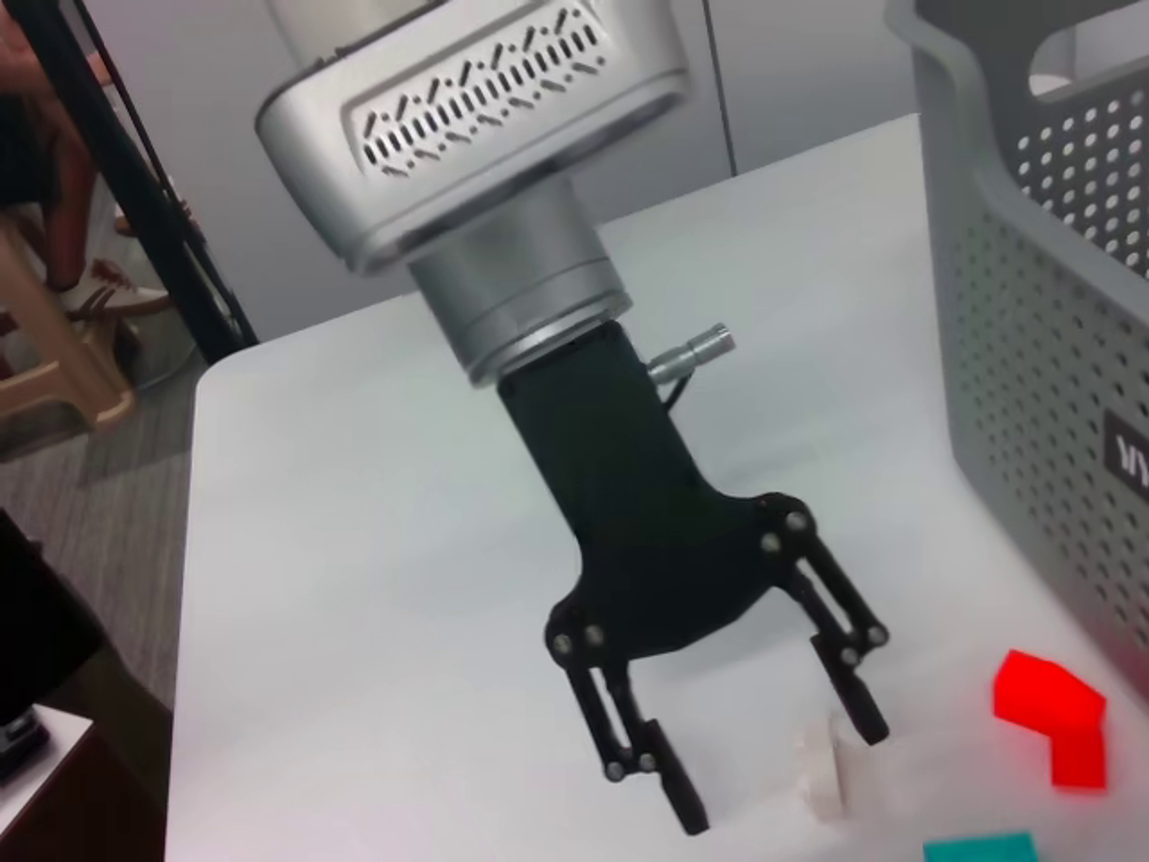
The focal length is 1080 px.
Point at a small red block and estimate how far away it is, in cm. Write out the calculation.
Position in the image: (1079, 753)
Endpoints: (1079, 731), (1079, 789)
Size in the image = 789 - 731 = 58 px
Actual size ≈ 1.7 cm
Distance = focal length × actual size / size in the image = 1080 × 1.7 / 58 = 31.7 cm
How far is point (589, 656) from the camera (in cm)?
30.6
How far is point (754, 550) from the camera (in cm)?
30.1
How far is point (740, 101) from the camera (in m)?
0.79
